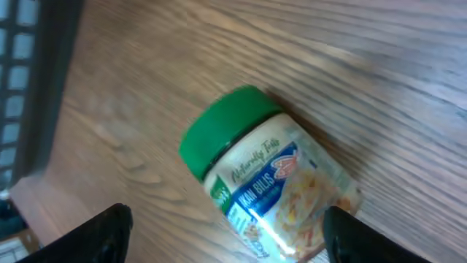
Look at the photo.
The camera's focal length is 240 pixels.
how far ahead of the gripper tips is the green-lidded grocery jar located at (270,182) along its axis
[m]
Roughly 0.021 m.
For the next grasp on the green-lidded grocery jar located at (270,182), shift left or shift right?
Right, judging by the image.
